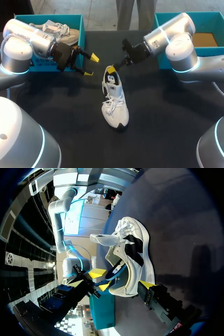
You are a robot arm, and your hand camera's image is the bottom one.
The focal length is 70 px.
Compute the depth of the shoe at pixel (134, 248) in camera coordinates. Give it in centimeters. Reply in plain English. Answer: Somewhere near 18.4cm.
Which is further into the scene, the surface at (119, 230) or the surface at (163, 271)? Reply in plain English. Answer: The surface at (119, 230), it's more distant.
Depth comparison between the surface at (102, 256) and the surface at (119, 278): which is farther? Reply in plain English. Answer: That's the surface at (102, 256).
